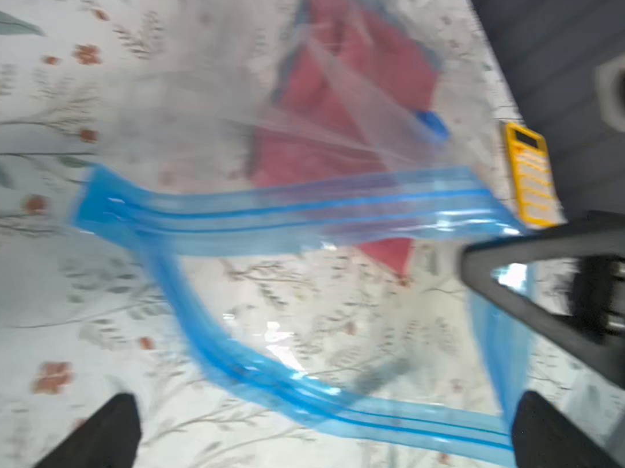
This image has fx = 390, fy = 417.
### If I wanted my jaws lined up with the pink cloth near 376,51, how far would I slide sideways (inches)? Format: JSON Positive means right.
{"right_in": 2.5}

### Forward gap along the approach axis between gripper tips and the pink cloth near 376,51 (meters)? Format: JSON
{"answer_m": 0.430}

